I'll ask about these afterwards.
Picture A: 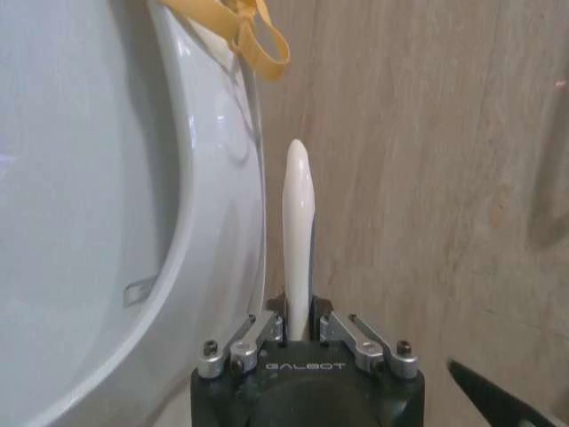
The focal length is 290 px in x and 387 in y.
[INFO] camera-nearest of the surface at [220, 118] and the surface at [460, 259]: the surface at [220, 118]
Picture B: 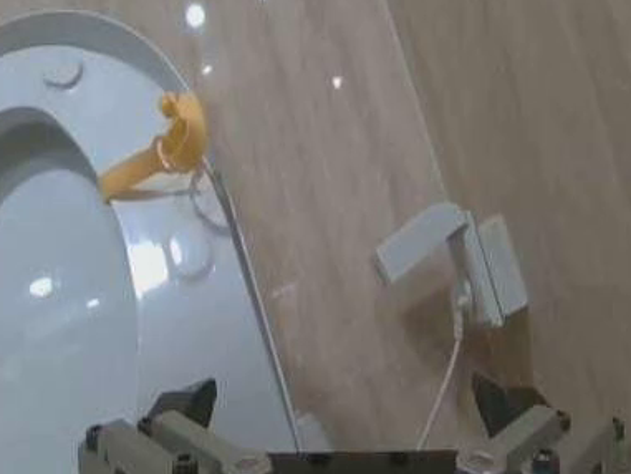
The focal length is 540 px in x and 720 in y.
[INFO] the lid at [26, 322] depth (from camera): 0.465 m
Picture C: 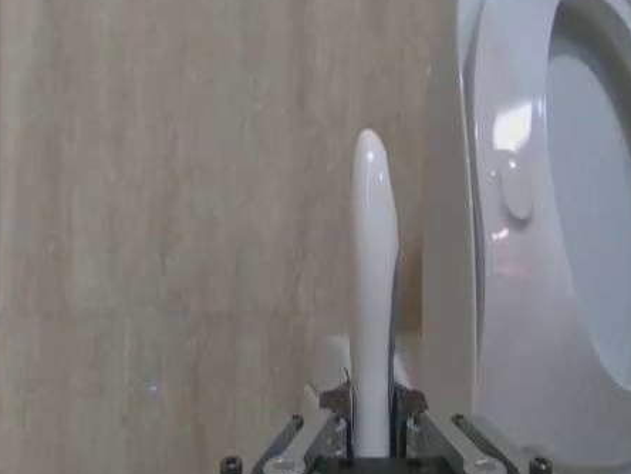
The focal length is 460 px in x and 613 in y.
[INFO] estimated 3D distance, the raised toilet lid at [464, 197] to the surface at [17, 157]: 0.444 m
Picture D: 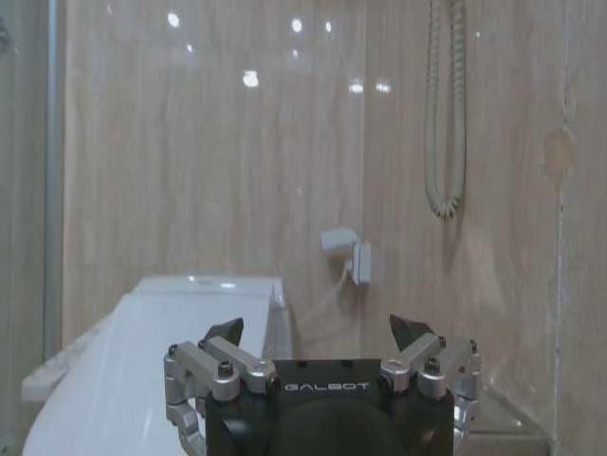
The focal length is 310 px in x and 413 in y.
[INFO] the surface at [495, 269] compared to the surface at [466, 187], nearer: the surface at [495, 269]
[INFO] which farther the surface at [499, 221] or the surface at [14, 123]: the surface at [14, 123]
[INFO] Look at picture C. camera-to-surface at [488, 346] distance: 0.329 m
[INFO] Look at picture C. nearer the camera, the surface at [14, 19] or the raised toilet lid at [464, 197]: the raised toilet lid at [464, 197]
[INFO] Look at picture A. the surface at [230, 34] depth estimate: 0.236 m
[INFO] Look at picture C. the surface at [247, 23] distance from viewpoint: 0.592 m
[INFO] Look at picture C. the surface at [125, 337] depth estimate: 0.514 m
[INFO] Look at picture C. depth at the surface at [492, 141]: 0.359 m
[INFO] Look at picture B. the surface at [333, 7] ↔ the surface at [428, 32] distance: 0.156 m
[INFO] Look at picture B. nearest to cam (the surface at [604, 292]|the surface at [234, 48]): the surface at [604, 292]
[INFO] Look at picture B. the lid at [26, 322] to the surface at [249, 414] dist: 0.232 m
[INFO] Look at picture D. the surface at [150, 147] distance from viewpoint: 1.011 m
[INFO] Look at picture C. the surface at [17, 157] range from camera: 0.495 m
